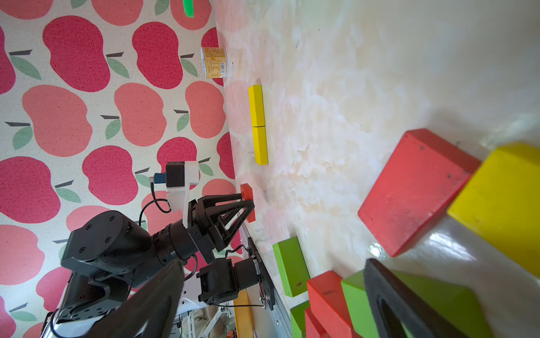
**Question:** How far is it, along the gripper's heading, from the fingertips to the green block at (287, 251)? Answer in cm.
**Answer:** The green block at (287, 251) is 11.2 cm ahead.

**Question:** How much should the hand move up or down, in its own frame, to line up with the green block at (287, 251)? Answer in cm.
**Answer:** Go 12.0 cm down.

